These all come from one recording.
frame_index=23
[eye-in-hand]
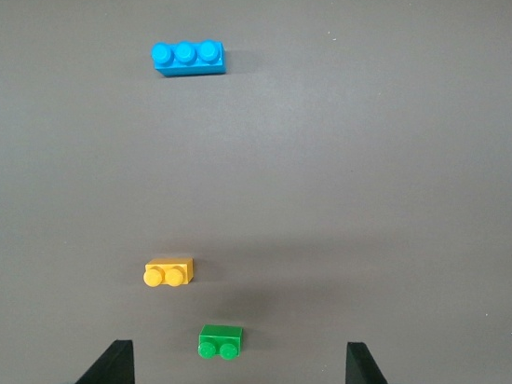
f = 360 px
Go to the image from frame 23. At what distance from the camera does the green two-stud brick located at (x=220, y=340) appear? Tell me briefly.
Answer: Roughly 53.9 cm from the viewpoint.
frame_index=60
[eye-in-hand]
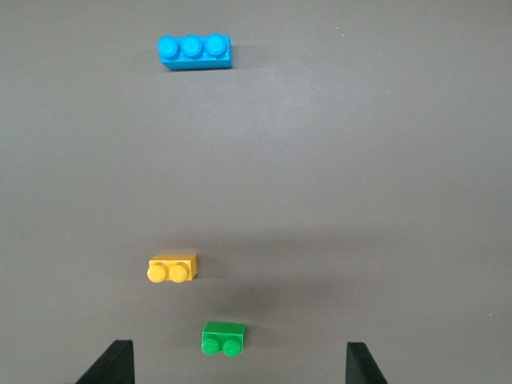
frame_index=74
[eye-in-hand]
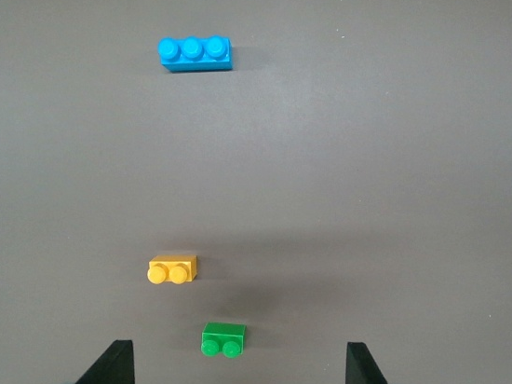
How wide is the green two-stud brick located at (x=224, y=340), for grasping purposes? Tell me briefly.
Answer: Probably around 6.4 cm.
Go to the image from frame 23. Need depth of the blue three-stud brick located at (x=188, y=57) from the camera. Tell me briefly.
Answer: 47.8 cm, roughly.
